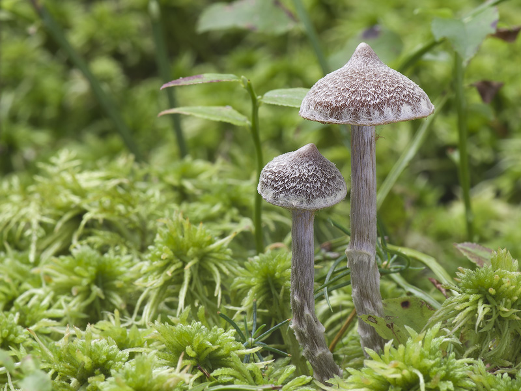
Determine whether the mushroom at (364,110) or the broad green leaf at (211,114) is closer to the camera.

the mushroom

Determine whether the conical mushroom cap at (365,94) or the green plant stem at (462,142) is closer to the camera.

the conical mushroom cap

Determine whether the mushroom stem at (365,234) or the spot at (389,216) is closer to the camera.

the mushroom stem at (365,234)

